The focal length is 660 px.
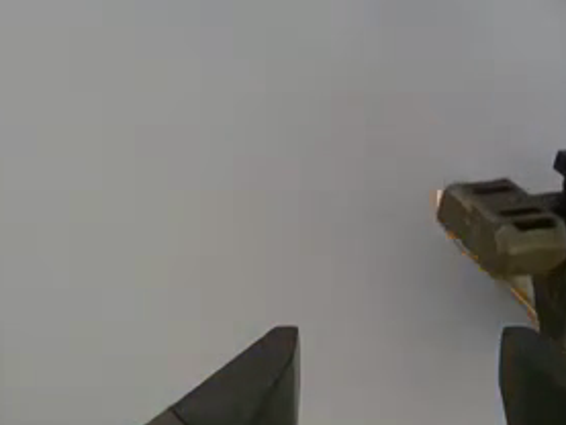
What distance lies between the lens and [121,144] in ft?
1.126

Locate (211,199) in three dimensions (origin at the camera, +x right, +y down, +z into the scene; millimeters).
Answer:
(-35, -6, 341)

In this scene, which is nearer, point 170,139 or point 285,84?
point 170,139

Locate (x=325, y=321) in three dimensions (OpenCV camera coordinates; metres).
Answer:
(0.022, 0.054, 0.323)

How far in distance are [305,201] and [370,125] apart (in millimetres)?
70

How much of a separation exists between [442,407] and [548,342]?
0.238 m

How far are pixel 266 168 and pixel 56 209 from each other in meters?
0.107

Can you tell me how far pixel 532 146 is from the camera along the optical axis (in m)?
0.413

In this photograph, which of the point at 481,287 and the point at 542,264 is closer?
the point at 542,264

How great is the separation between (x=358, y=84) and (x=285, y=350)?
0.326 metres

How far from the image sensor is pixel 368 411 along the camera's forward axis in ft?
1.007

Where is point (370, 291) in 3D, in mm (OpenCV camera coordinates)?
(46, 41, 337)

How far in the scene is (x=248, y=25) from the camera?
0.401 m

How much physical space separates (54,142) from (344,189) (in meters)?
0.150

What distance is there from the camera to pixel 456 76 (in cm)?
42.5

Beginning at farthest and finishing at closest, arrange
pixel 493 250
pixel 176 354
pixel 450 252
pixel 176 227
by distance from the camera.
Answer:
pixel 450 252
pixel 176 227
pixel 176 354
pixel 493 250

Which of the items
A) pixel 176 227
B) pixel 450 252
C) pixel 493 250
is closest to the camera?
pixel 493 250

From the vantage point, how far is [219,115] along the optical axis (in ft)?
1.200

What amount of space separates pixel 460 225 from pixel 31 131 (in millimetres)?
210

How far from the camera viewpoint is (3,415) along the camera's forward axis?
272 millimetres

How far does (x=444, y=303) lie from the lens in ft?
1.129

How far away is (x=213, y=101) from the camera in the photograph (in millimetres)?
369

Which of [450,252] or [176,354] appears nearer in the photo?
[176,354]
